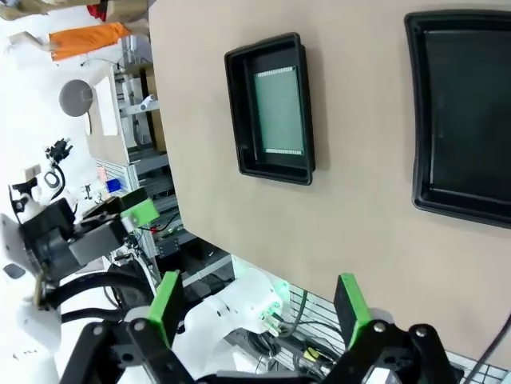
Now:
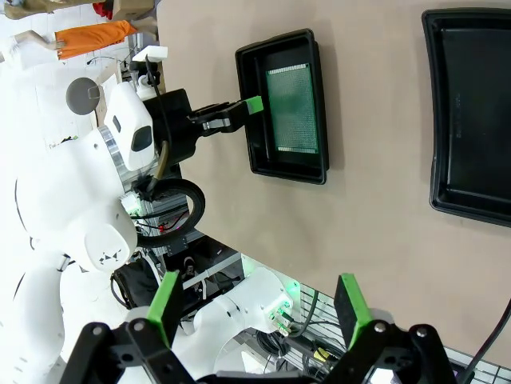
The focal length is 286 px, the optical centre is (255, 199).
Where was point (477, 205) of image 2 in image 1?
[460, 204]
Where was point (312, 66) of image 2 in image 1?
[298, 68]
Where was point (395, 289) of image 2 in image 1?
[381, 288]
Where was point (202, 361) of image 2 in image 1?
[195, 361]
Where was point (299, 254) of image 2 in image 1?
[287, 253]
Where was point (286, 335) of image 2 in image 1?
[276, 335]
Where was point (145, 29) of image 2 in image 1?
[139, 31]
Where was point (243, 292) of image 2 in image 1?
[233, 293]
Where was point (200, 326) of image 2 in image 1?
[191, 326]
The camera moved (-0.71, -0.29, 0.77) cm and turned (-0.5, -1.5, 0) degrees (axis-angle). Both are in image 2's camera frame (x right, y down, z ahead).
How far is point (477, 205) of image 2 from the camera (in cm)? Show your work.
Same point in image 1: (460, 204)
Lens distortion: too large to triangulate
Estimated depth ~ 21.2 cm
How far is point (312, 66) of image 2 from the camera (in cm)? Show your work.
Same point in image 1: (298, 68)
Lens distortion: too large to triangulate
Estimated depth ~ 29.7 cm
